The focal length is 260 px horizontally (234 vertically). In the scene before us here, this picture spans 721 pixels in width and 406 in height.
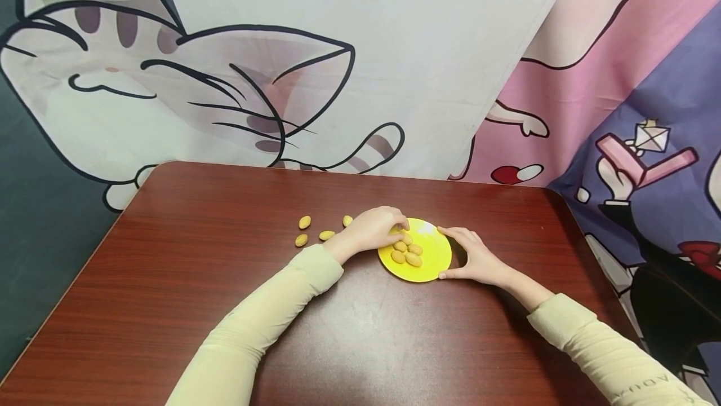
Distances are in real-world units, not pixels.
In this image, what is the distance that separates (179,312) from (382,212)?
0.388m

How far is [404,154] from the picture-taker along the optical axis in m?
0.598

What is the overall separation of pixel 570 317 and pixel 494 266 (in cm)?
12.2

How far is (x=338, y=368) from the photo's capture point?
1.336ft

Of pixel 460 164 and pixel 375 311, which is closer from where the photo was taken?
pixel 375 311

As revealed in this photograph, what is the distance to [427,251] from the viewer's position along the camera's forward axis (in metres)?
0.522

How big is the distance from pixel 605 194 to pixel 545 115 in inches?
7.94

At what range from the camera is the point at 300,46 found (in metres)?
0.400

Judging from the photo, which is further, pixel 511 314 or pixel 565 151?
pixel 565 151

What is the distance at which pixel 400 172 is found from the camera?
2.158ft

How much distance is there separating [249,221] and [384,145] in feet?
1.113

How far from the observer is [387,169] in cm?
64.7

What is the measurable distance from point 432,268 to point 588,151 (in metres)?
0.413

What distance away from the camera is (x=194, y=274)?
47.1 cm

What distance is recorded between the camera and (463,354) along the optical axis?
0.431 meters

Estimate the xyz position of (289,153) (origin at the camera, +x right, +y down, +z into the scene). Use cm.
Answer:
(-16.8, -12.7, 60.4)

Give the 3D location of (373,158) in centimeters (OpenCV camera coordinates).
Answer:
(2.6, -11.6, 61.2)

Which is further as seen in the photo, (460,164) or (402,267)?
(460,164)

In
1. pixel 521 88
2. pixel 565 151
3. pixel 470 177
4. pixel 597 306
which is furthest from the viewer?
pixel 470 177

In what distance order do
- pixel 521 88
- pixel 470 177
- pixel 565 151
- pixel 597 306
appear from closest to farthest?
pixel 521 88 < pixel 597 306 < pixel 565 151 < pixel 470 177

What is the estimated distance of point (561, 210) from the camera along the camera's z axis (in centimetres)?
63.9

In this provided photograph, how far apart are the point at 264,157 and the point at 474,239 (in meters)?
0.502

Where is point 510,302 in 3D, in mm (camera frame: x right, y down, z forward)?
(280, 205, 493)
